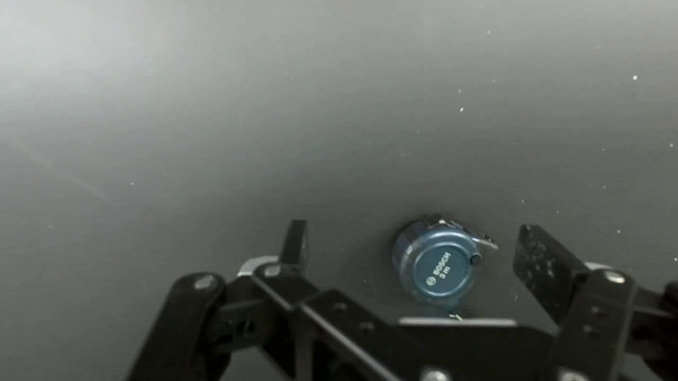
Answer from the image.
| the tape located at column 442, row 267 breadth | 61 millimeters |
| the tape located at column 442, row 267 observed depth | 269 millimeters |
